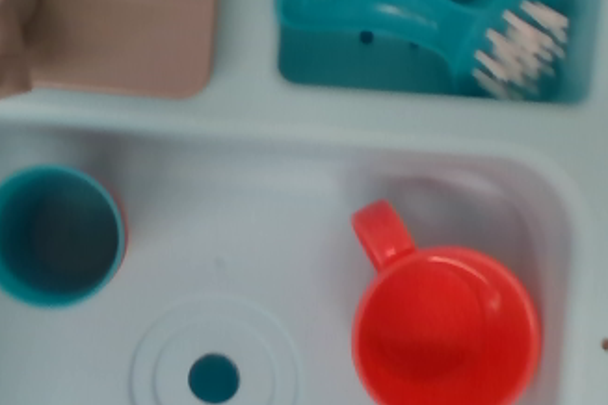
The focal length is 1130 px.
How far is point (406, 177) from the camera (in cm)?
39.0
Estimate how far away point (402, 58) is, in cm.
36.5
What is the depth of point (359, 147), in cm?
33.2
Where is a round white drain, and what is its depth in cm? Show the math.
Location: (214, 374)
Endpoints: (132, 378), (296, 378)
Size in pixels = 296 - 132 = 164 px
True size ≈ 5.7 cm
Distance from the camera = focal length · true size / size in pixels = 1130 · 5.7 / 164 = 39.3 cm
